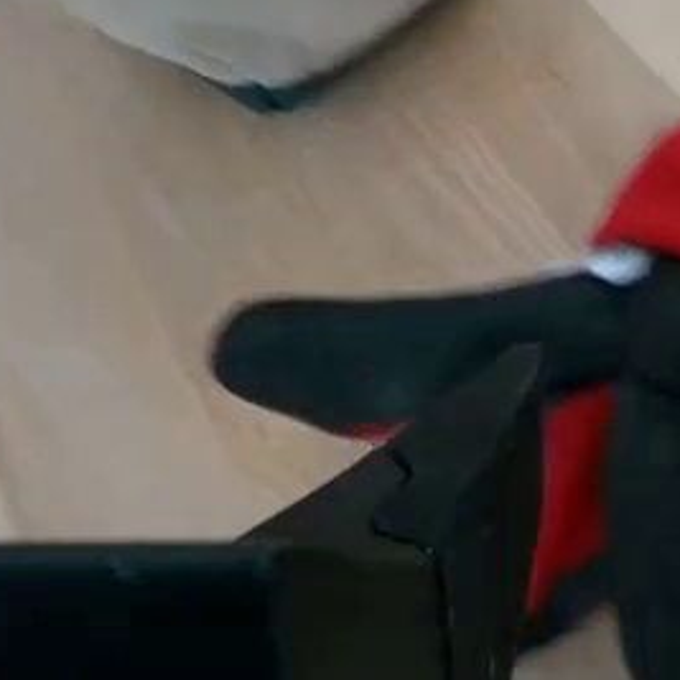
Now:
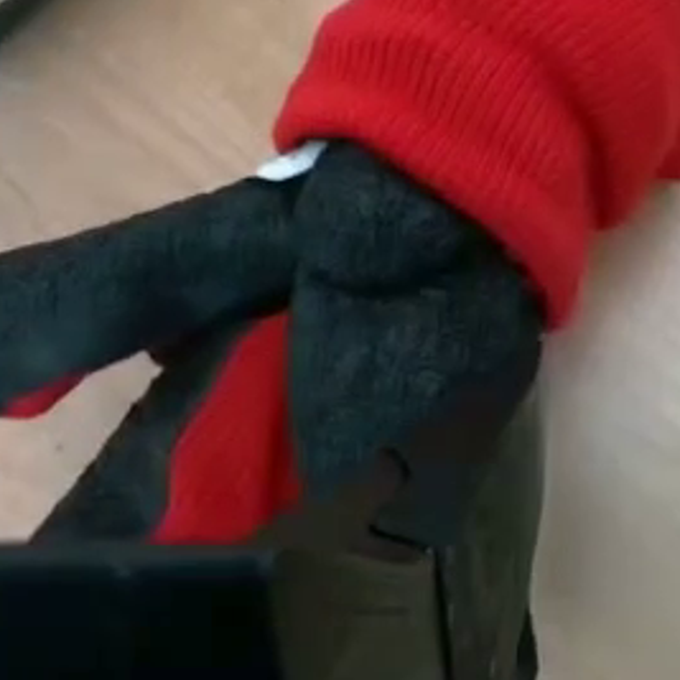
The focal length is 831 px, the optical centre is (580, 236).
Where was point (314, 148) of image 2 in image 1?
[641, 258]
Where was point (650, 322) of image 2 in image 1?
out of view
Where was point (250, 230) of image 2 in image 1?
[581, 321]
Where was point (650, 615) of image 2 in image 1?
out of view
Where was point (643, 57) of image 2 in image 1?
out of view
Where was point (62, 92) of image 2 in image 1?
[370, 139]
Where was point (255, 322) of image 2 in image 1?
[568, 400]
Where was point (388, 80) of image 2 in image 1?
out of view
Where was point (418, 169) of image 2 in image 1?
out of view
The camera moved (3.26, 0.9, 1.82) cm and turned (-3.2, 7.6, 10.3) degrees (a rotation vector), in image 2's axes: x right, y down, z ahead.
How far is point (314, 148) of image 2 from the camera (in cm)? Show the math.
In image 1: (641, 258)
Lens distortion: small
With the camera's turn undone = (641, 258) rotated by (3.2, -7.6, -10.3) degrees = (530, 210)
Shift in x = 530 - 314 = 216 px
Pixels from centre = 530 - 580 = -50 px
Depth = (focal length × move right - pixels from centre × move ahead) / shift = (831 × 3.26 - (-50) × 1.82) / 216 = (2709.06 - (-91)) / 216 = 2800.06 / 216 = 13.0 cm
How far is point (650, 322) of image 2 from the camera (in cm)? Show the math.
In image 1: out of view, so can't triangulate
Depth by eye ≈ 16.6 cm
